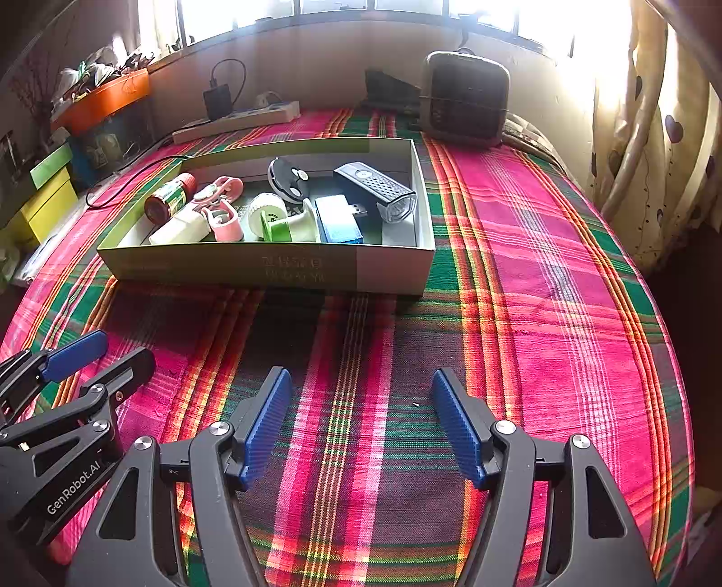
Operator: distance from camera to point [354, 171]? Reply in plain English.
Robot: The camera is separated from point [354, 171] by 19.5 centimetres.
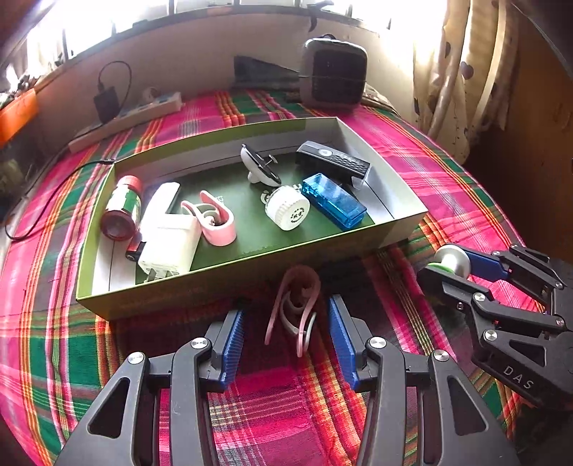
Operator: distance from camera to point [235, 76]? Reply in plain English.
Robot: The camera is separated from point [235, 76] by 38.6 centimetres.
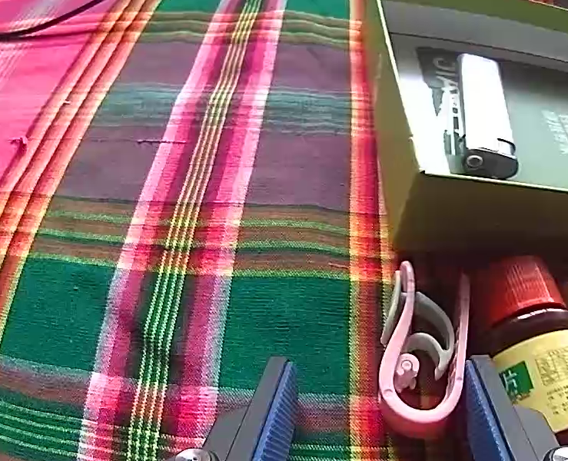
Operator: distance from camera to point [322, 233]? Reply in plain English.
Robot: The camera is separated from point [322, 233] by 15.7 centimetres.
